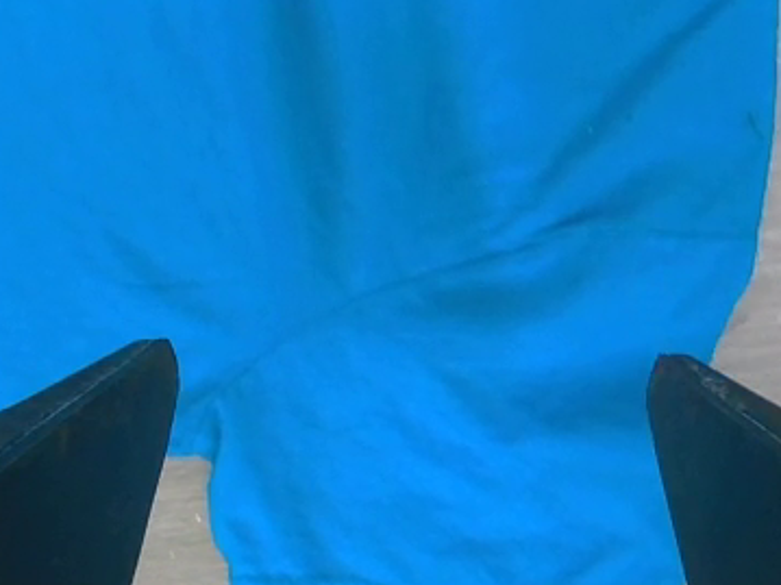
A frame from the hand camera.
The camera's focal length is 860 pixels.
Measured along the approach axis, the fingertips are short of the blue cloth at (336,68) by fourteen centimetres.
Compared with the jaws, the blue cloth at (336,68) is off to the left.
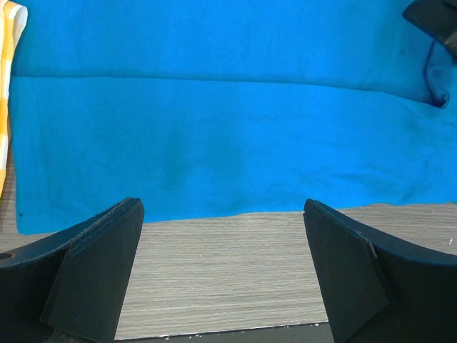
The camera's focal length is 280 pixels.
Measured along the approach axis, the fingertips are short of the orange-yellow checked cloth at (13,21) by twelve centimetres.
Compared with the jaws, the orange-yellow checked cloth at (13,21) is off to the left.
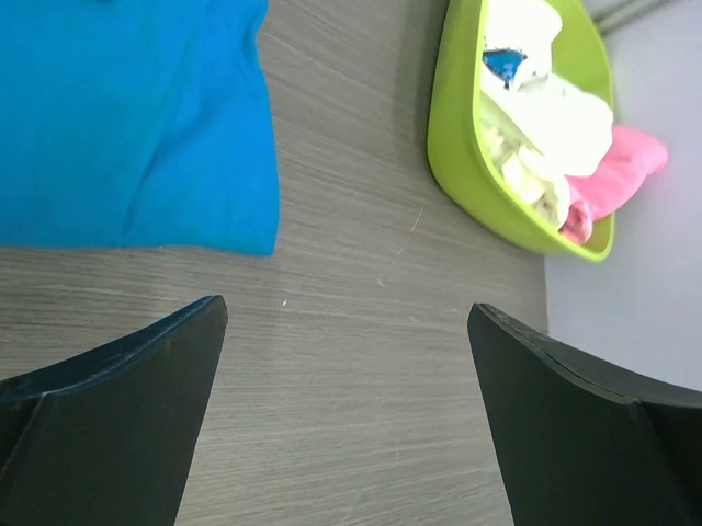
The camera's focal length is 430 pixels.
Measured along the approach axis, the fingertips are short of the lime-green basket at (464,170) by twenty-three centimetres.
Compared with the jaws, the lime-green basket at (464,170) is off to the right.
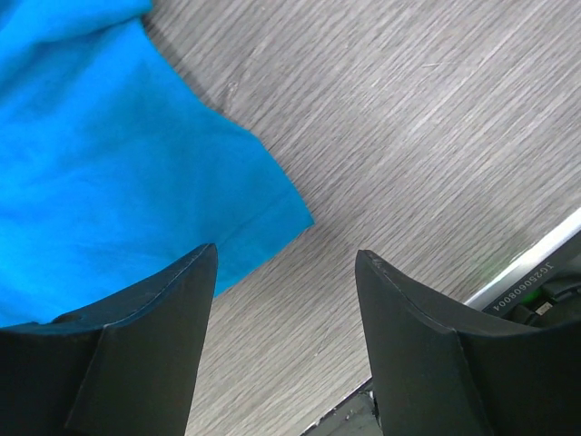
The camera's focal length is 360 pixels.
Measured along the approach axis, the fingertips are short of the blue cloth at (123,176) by three centimetres.
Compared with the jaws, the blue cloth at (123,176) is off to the left.
